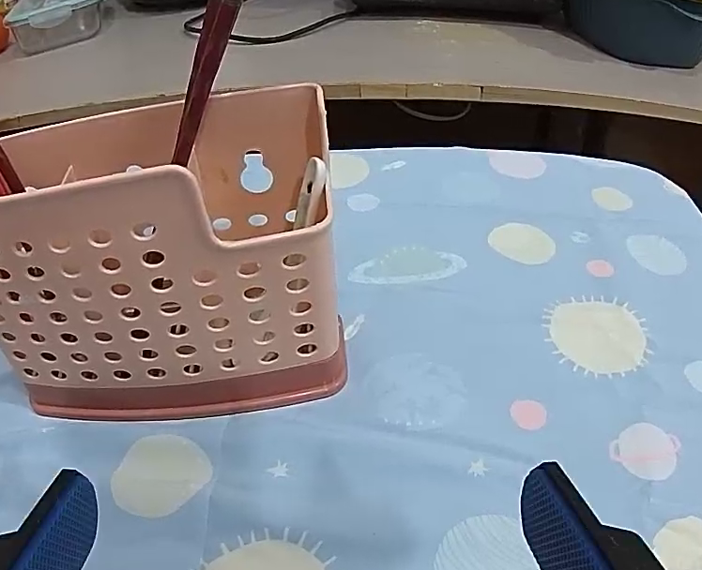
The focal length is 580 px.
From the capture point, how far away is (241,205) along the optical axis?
28.7 centimetres

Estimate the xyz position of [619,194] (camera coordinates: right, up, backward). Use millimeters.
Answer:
(222, 76, -441)

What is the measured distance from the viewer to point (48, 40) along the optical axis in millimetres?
668

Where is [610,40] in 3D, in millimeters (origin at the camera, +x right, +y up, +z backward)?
(313, 295, -605)

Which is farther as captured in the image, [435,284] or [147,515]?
[435,284]

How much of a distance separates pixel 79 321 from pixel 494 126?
0.513 m

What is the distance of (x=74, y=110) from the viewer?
0.530m

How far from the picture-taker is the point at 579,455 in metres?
0.265

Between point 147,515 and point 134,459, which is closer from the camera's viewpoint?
point 147,515

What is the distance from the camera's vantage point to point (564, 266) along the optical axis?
0.372 meters

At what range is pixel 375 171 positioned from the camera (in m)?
0.464

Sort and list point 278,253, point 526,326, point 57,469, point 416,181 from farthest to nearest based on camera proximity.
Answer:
point 416,181 → point 526,326 → point 57,469 → point 278,253

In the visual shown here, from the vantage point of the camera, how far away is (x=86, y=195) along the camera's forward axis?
202 millimetres

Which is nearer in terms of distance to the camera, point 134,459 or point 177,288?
point 177,288

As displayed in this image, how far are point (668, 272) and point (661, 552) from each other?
0.212 meters

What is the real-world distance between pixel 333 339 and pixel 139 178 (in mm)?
128

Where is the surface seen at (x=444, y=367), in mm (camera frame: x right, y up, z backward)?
(51, -44, -311)

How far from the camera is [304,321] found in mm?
270

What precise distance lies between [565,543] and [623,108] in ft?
1.824

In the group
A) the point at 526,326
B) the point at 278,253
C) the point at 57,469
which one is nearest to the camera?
the point at 278,253

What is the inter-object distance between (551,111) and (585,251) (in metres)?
0.346

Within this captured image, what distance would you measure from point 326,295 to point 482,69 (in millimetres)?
395

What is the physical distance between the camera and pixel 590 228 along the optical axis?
1.326 feet
